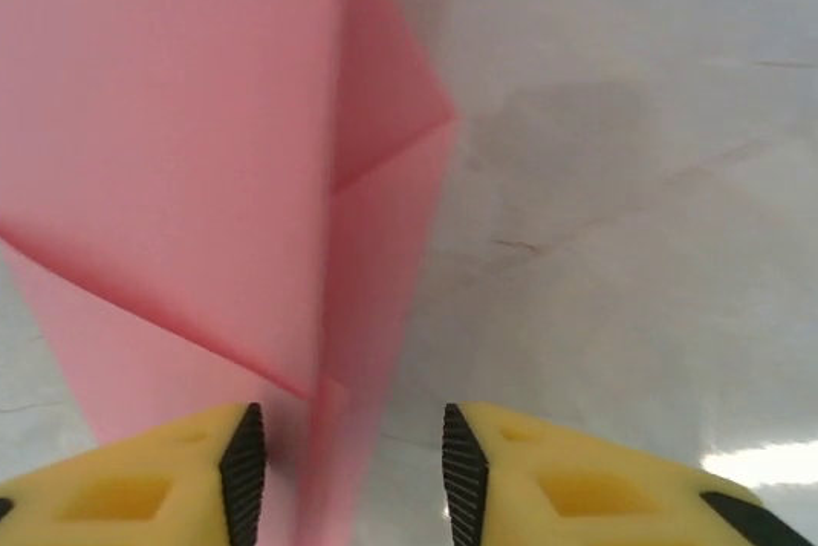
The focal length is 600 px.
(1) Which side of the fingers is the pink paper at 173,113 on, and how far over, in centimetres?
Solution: Left by 3.5 centimetres.
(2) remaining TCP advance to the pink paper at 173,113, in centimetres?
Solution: 4.6 centimetres.
